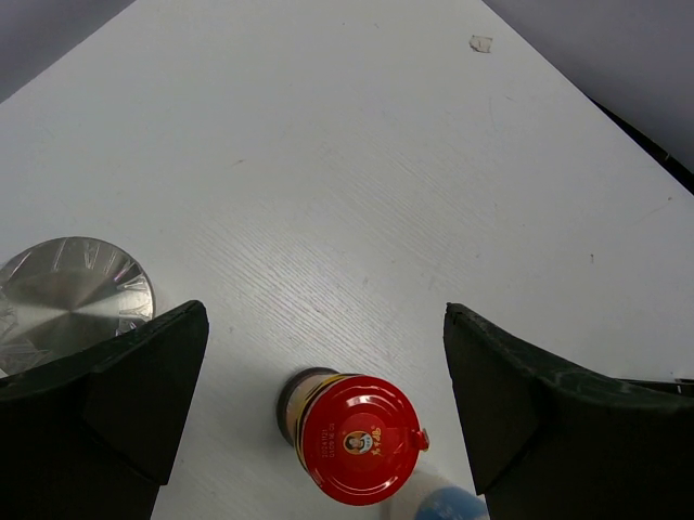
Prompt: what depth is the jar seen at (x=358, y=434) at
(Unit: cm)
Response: Close to 22.3 cm.

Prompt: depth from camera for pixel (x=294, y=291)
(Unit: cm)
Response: I'd estimate 36.7 cm.

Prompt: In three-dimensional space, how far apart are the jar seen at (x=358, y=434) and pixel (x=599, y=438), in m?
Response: About 0.179 m apart.

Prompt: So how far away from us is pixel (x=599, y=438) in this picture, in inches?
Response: Estimated at 2.3 in.

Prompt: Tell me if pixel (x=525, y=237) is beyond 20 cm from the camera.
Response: yep

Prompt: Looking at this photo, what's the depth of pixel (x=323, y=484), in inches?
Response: 8.5 in, roughly.

